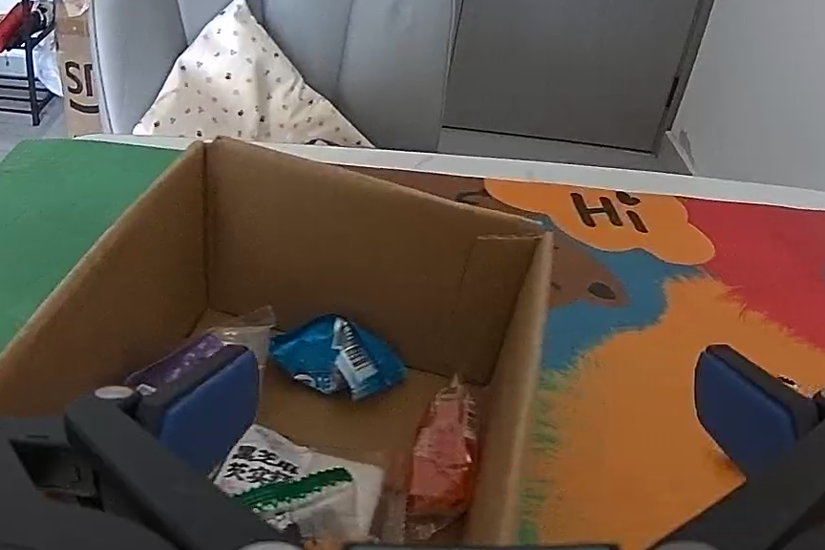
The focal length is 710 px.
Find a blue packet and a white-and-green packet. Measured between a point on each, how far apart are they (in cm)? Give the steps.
Blue packet: at (339, 355), depth ~ 28.7 cm
White-and-green packet: at (295, 484), depth ~ 20.7 cm
Difference in the image plane ~ 2.4 cm
Depth difference = 28.7 - 20.7 = 8.0 cm
Total distance = sqrt(difference in the image plane**2 + depth difference**2) = sqrt(2.4**2 + 8.0**2) = 8.4 cm
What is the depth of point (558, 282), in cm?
41.9
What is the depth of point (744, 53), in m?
1.751
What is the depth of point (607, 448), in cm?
31.7
